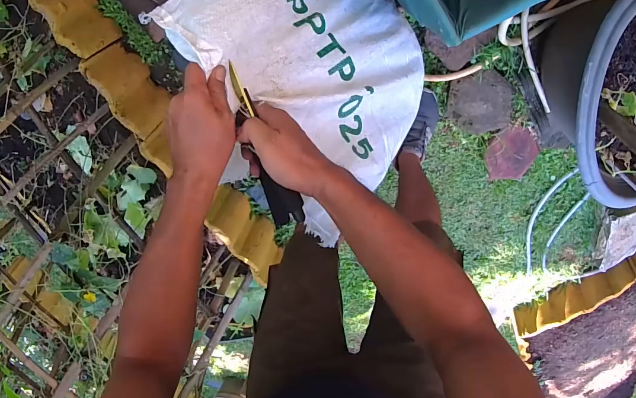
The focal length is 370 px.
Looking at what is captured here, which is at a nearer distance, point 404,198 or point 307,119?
point 307,119

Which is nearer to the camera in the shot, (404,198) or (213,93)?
(213,93)

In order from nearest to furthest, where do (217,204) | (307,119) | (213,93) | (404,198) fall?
(213,93), (307,119), (404,198), (217,204)

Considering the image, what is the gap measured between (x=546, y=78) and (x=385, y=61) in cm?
50.4

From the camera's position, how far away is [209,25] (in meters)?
0.37

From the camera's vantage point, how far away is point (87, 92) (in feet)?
3.30

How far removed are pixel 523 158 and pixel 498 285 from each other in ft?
2.34

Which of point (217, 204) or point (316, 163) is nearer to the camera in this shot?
point (316, 163)

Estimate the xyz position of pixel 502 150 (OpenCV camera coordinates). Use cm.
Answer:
(56.8, -13.1, 100.9)

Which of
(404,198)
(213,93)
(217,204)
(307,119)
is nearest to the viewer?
(213,93)

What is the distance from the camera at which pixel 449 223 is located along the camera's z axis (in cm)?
128.9

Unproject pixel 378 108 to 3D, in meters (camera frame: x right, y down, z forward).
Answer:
(0.105, -0.153, 0.606)

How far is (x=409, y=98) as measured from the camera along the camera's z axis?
662mm

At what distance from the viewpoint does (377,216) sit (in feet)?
1.17

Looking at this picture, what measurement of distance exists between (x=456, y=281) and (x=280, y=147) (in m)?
0.22

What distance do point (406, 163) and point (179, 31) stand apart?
705mm

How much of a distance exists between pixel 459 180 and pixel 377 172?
677 millimetres

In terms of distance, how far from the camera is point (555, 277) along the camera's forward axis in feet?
4.67

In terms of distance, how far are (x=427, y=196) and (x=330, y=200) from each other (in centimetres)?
55.3

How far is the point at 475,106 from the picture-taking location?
0.93 meters

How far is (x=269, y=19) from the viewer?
0.41 m

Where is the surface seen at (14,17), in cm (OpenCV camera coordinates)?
(-111.4, -63.1, 85.6)

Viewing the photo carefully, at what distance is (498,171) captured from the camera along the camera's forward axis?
3.483ft
